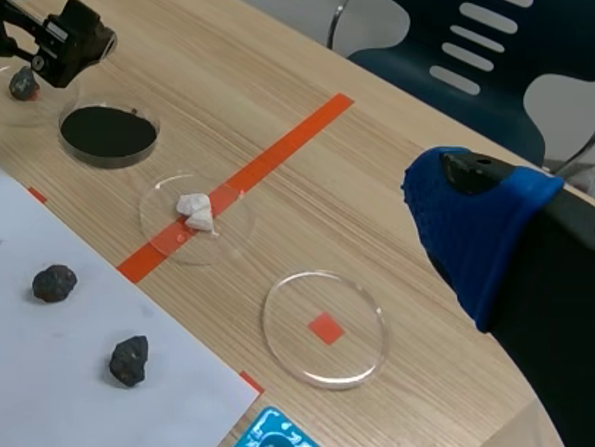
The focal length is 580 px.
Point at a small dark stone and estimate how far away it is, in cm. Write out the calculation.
Location: (128, 359)
Endpoints: (128, 339), (128, 386)
Size in the image = 386 - 339 = 47 px
True size ~ 2.9 cm
Depth = focal length * true size / size in the image = 580 * 2.9 / 47 = 35.8 cm
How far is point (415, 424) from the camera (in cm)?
38.2
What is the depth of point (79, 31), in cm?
42.2
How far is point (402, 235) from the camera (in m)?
0.501
